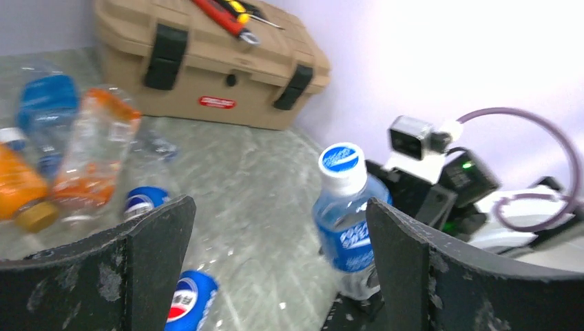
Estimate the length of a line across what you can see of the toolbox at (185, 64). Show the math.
Real size ≈ 42.2 cm
Edge pixels: (101, 64), (329, 64)
Apparent size = 329 - 101 = 228 px
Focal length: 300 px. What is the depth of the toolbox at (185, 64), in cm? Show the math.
Distance = focal length · real size / apparent size = 300 · 42.2 / 228 = 55.5 cm
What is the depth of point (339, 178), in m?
0.19
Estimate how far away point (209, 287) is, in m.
0.37
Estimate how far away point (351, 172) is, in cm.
19.0
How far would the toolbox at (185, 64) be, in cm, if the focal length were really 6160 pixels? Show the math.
Distance = focal length · real size / apparent size = 6160 · 42.2 / 228 = 1140.1 cm
